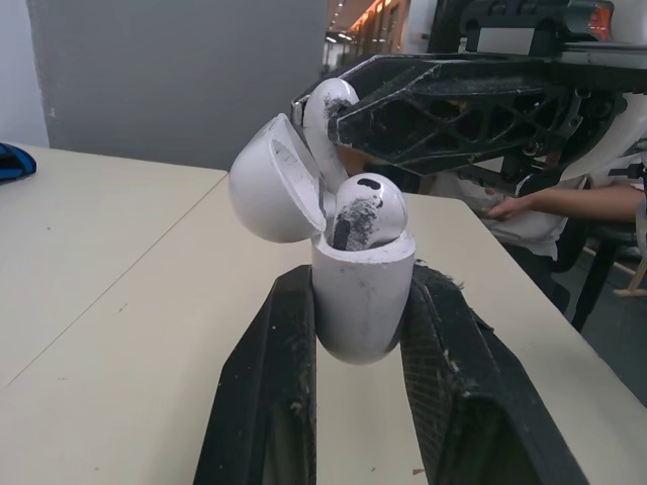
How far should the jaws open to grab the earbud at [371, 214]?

1.4 cm

